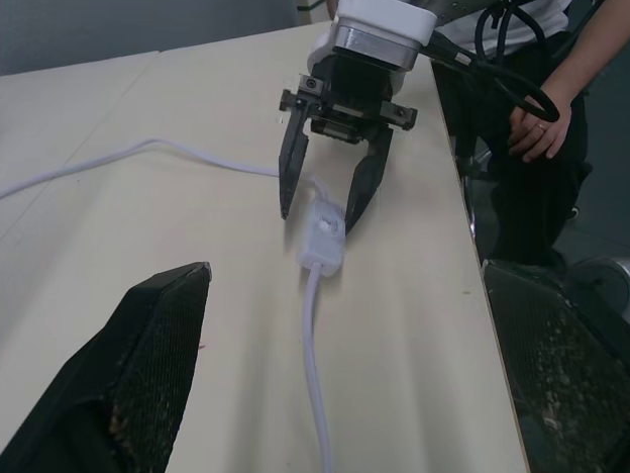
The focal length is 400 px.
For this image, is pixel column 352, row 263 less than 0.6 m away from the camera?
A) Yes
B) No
A) Yes
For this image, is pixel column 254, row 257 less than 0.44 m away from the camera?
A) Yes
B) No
A) Yes
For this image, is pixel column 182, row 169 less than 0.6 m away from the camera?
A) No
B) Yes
B) Yes
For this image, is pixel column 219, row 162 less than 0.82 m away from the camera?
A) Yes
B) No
A) Yes
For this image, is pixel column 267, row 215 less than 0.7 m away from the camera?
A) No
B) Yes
B) Yes
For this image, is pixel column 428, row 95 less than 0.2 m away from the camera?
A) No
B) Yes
A) No
